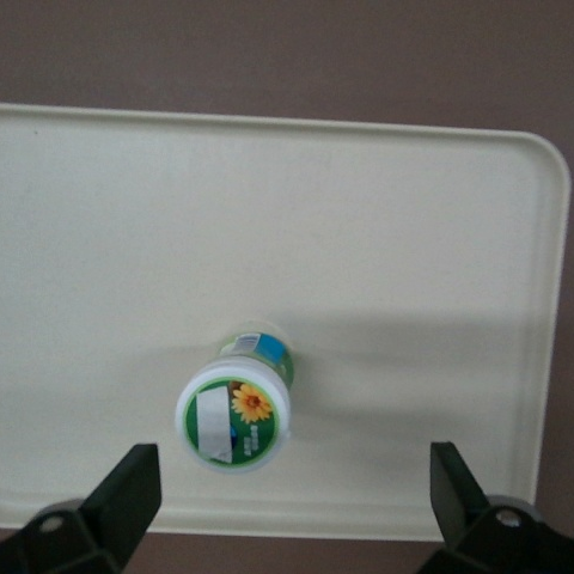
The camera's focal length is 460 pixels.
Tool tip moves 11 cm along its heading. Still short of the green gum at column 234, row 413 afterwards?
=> nope
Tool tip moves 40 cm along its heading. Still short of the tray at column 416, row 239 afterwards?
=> nope
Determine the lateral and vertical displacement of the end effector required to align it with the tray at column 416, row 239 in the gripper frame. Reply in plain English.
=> You'd go 6.6 cm right and 6.6 cm up.
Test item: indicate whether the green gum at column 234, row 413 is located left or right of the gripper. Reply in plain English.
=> It's left for the green gum at column 234, row 413.
